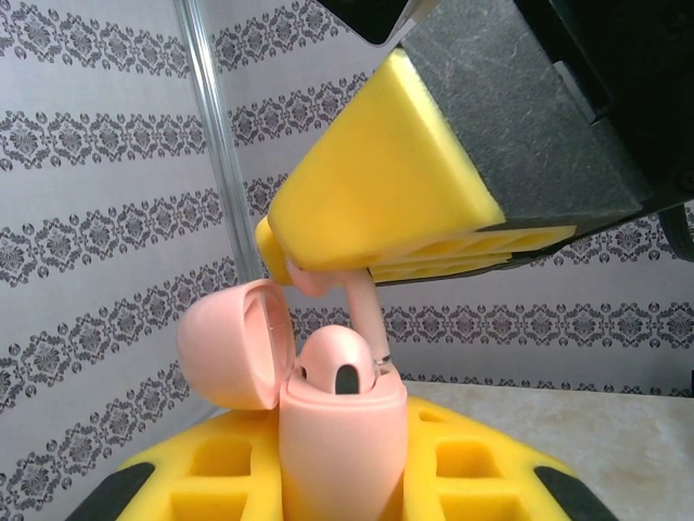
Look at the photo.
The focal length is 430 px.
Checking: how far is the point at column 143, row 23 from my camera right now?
around 69.3 cm
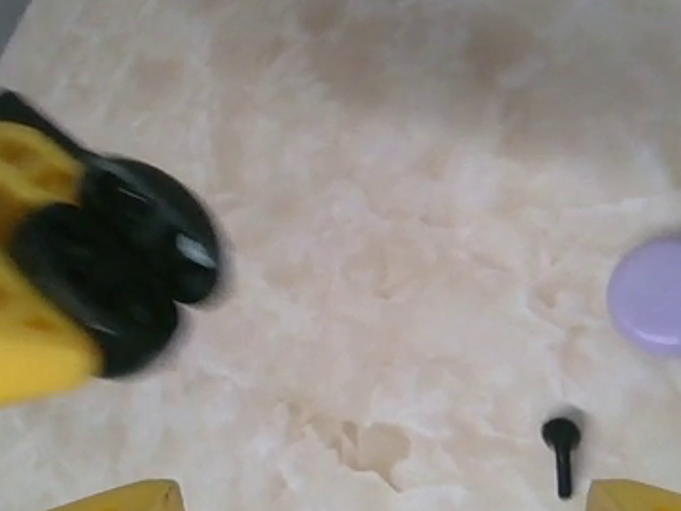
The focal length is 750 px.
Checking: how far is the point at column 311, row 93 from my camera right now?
around 45.9 cm
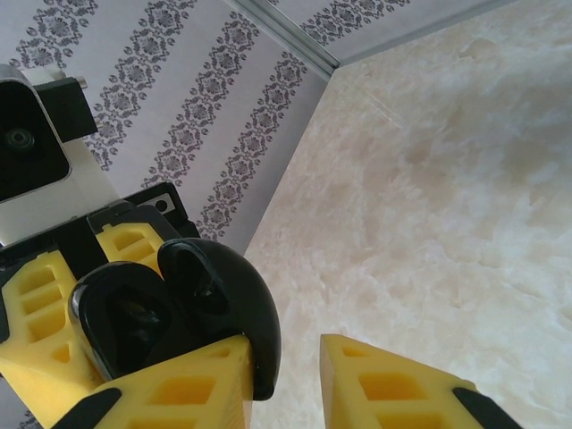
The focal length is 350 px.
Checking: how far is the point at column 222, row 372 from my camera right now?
around 7.0 cm
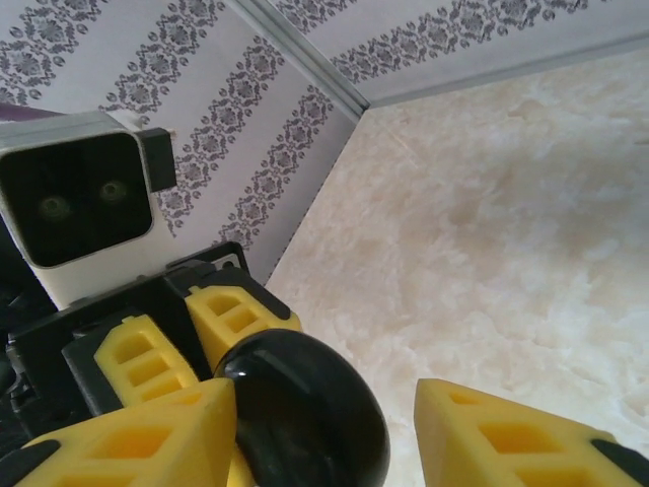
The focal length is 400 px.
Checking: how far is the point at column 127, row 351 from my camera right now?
around 12.3 cm
